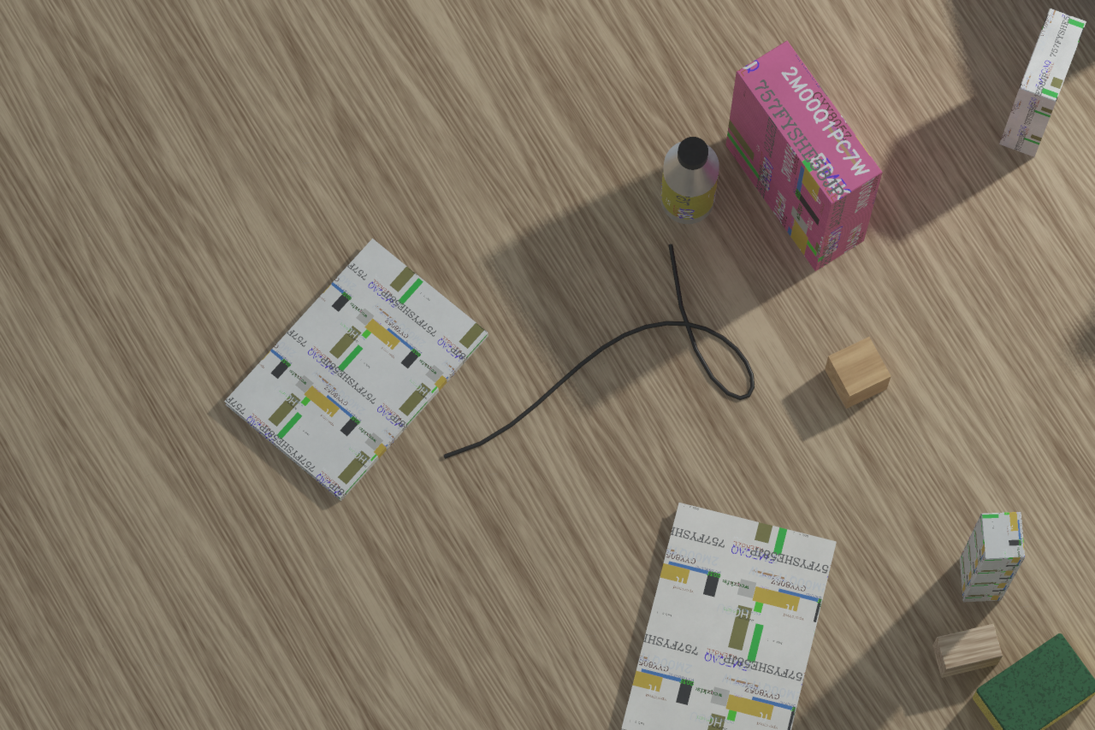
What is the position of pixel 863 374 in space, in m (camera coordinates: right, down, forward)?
(0.312, 0.010, 3.495)

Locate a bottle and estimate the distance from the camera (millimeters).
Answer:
(689, 180), 3483 millimeters

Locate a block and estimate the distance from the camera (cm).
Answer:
(857, 372), 349.5 cm

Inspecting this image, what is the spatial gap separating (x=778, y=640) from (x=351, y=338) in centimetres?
52.2

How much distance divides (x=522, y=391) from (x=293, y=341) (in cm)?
23.3

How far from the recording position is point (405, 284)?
139.99 inches

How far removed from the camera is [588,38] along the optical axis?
11.959 ft

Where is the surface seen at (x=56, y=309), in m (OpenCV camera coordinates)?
(-0.493, -0.056, 3.561)

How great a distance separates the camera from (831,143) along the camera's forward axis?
3392 millimetres

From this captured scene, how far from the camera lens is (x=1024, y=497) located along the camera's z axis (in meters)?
3.507

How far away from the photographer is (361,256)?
356.4 cm

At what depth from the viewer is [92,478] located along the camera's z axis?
3.511m

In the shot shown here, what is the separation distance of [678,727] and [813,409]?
0.353 metres

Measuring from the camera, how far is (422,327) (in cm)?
354.3

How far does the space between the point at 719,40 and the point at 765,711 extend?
0.704 meters

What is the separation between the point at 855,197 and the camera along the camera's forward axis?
11.185ft
